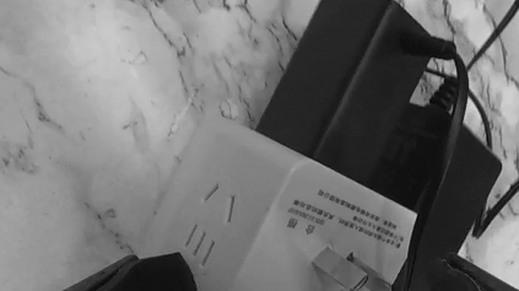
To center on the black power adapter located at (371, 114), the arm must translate right.
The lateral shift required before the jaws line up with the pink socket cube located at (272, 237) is 4 millimeters to the left.
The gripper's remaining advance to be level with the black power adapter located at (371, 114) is 31 millimeters.
